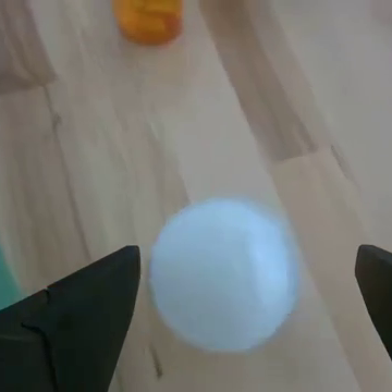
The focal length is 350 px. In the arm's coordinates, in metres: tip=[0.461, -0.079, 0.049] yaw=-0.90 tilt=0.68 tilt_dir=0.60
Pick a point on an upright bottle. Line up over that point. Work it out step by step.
Upright bottle: pixel (226, 274)
Where the gripper would land: (250, 258)
Error right in the picture ≈ -0.009 m
Error up in the picture ≈ -0.006 m
Picture right, in the arm's axes = (cos(yaw), sin(yaw)) = (cos(-0.90), sin(-0.90)) = (0.622, -0.783)
Picture up, in the arm's axes = (-sin(yaw), cos(yaw)) = (0.783, 0.622)
Move = error right · picture right + error up · picture up = -0.009 · (0.622, -0.783) + (-0.006) · (0.783, 0.622) = (-0.010, 0.003) m
Goal = tip + move = (0.461, -0.079) + (-0.010, 0.003) = (0.451, -0.076) m
Distance to move = √((-0.010)² + 0.003²) = 0.010 m
Lined up already (within 0.02 m)? 0.010 < 0.02, so yes
